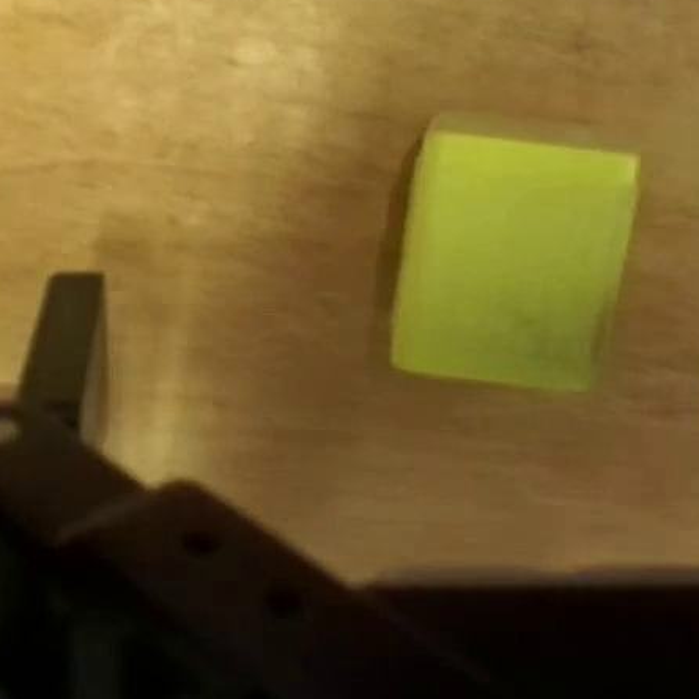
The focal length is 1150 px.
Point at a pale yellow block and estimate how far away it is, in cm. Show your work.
Pixel: (514, 263)
Edge pixels: (491, 384), (533, 128)
Size in pixels = sqrt((533 - 491)**2 + (384 - 128)**2) = 259 px
Actual size ~ 3.5 cm
Depth = focal length * actual size / size in pixels = 1150 * 3.5 / 259 = 15.5 cm
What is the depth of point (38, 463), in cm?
10.9
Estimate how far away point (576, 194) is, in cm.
15.2
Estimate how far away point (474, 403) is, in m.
0.19
